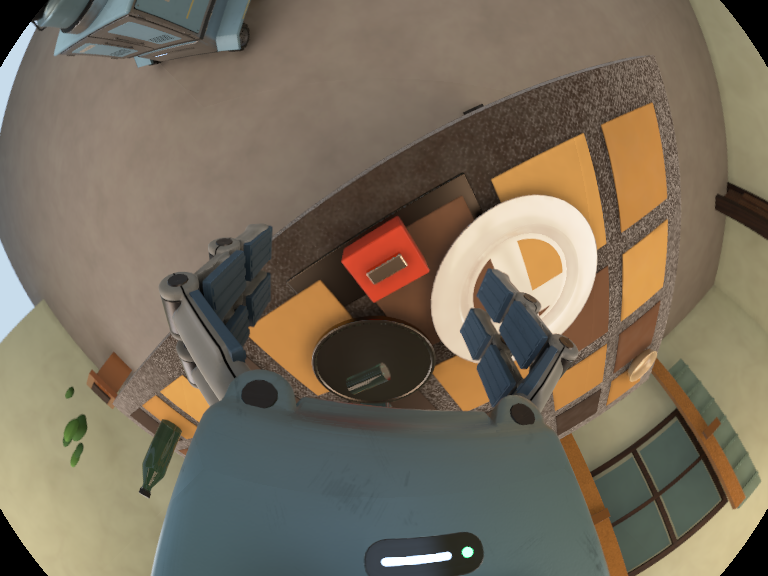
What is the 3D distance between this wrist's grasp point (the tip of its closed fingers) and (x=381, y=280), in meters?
0.117

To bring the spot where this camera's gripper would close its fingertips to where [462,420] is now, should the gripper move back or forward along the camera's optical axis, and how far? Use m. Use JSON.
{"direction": "back", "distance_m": 0.093}

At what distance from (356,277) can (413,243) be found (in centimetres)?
6.7

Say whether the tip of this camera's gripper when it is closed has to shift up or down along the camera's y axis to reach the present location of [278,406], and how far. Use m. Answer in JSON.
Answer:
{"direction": "down", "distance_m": 0.026}

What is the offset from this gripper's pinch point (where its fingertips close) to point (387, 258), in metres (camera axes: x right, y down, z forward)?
(0.008, -0.026, 0.111)

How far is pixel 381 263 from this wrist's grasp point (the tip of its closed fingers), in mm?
112

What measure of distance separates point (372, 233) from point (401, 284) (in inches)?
2.41

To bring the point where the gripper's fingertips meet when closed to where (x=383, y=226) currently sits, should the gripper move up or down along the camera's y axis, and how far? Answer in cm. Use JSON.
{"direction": "up", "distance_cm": 6.1}

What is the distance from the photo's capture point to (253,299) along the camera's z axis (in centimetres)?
12.1

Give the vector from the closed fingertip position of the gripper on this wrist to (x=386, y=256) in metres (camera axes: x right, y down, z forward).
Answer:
(0.007, -0.029, 0.112)

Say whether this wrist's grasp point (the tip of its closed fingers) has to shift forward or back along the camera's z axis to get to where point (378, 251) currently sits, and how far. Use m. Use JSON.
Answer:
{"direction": "forward", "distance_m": 0.109}

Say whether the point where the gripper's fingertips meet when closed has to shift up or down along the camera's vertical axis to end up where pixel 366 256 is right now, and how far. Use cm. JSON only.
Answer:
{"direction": "up", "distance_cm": 2.8}

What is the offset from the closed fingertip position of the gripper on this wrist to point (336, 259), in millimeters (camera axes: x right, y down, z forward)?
(-50, -30, 149)

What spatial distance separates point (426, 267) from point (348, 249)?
0.274ft

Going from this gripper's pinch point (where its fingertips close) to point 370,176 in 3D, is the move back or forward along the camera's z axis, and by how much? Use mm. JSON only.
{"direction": "forward", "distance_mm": 107}

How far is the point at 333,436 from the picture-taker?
1.66 inches

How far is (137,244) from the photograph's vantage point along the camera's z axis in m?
0.993

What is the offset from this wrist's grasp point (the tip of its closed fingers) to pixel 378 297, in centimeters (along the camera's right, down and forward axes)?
(-0.2, 1.3, 13.6)

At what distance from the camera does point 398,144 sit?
2.935 ft

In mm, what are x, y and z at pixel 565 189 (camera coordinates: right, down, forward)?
(222, -121, 259)
